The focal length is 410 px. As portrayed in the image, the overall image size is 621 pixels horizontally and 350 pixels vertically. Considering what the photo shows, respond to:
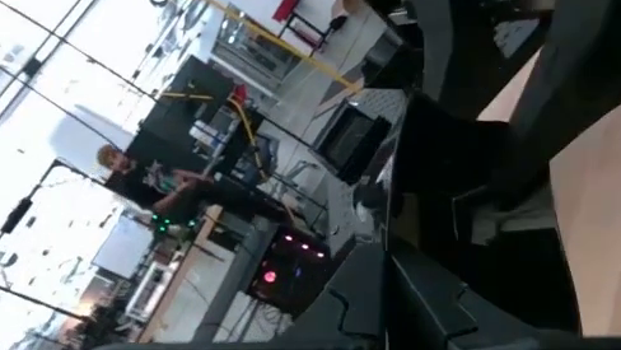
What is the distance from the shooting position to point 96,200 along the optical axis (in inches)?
133.24

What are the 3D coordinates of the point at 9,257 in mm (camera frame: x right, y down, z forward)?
(-2244, 619, 3213)

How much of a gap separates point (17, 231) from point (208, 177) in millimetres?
1573

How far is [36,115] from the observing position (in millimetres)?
3454

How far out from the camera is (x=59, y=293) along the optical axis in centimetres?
325.7

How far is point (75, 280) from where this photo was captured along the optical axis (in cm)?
327.1

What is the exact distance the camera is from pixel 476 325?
6.0 centimetres

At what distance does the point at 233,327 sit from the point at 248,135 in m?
1.31

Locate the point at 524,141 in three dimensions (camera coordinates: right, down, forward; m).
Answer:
(0.071, -0.011, 0.131)

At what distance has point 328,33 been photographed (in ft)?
18.15

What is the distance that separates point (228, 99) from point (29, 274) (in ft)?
6.77

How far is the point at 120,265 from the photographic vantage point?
3.05m

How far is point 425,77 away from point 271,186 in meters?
3.35

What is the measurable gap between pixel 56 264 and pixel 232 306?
1.50 metres

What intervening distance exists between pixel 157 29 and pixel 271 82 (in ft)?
5.35

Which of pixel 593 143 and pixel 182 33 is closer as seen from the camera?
pixel 593 143

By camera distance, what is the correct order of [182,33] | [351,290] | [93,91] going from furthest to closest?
[182,33] > [93,91] > [351,290]

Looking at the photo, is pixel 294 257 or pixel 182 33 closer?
pixel 294 257

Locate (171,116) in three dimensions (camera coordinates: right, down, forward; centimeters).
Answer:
(-90.2, -38.1, 275.1)

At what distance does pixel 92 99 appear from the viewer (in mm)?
3640

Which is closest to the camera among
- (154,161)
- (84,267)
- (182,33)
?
(154,161)

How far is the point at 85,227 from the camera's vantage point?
333.1cm

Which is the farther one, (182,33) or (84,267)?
(182,33)
